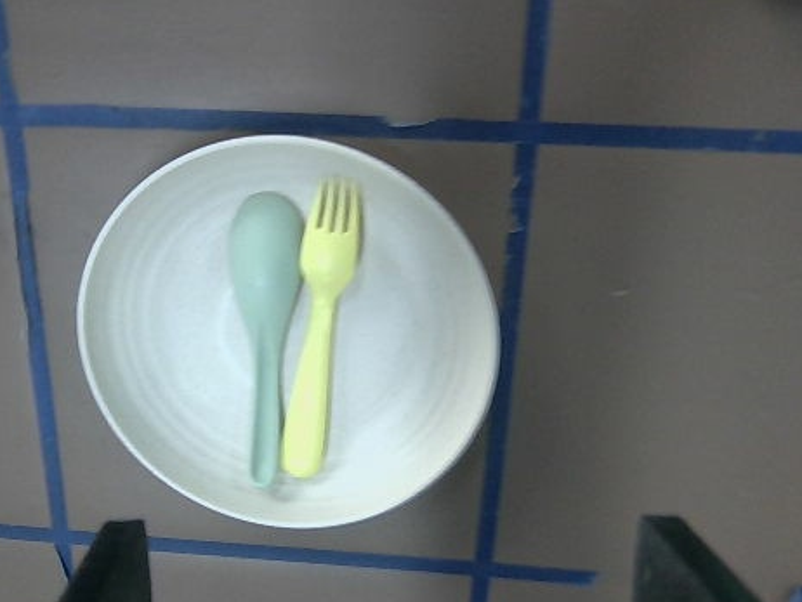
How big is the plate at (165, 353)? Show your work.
Actual span ≈ 20.0 cm
Edge pixels: (82, 280), (494, 383)
Span in pixels = √((494 - 82)² + (383 - 280)²) = 425 px
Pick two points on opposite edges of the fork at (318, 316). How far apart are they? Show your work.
Actual span ≈ 15.3 cm
Edge pixels: (292, 474), (341, 179)
Span in pixels = √((341 - 292)² + (474 - 179)²) = 299 px
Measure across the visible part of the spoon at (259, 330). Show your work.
Actual span ≈ 14.6 cm
Edge pixels: (251, 477), (268, 191)
Span in pixels = √((268 - 251)² + (477 - 191)²) = 287 px
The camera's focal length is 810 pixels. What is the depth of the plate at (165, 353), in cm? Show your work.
Depth = focal length · actual span / span in pixels = 810 · 20.0 / 425 = 38.1 cm
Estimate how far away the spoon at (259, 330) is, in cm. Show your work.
Depth = focal length · actual span / span in pixels = 810 · 14.6 / 287 = 41.2 cm
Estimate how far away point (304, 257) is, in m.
0.378
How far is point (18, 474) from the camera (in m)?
0.456
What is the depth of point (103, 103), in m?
0.377
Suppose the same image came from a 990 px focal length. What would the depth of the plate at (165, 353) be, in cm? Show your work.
Depth = focal length · actual span / span in pixels = 990 · 20.0 / 425 = 46.6 cm
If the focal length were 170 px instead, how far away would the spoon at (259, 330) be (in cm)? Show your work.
Depth = focal length · actual span / span in pixels = 170 · 14.6 / 287 = 8.6 cm
